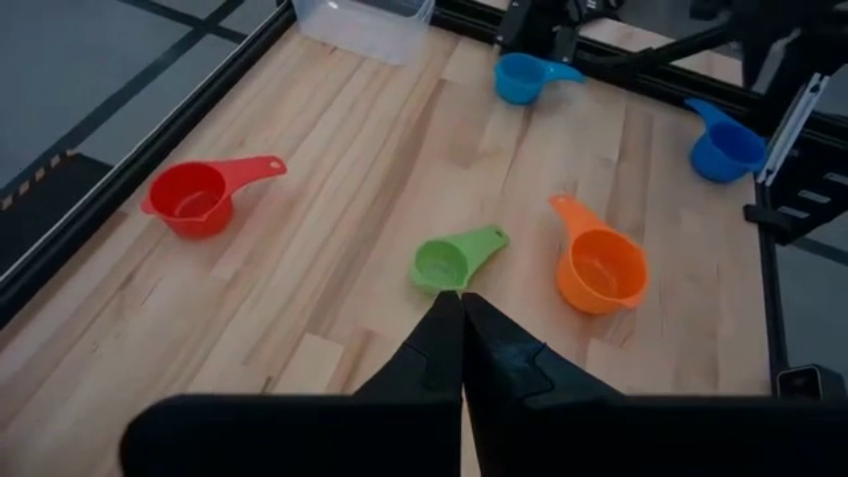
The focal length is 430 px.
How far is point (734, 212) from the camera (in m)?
0.569
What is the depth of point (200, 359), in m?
0.394
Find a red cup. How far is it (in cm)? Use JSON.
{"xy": [192, 187], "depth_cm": 46.1}
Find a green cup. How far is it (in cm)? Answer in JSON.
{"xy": [452, 256], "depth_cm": 45.7}
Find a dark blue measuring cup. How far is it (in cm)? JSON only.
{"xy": [729, 151], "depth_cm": 59.0}
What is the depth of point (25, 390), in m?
0.364
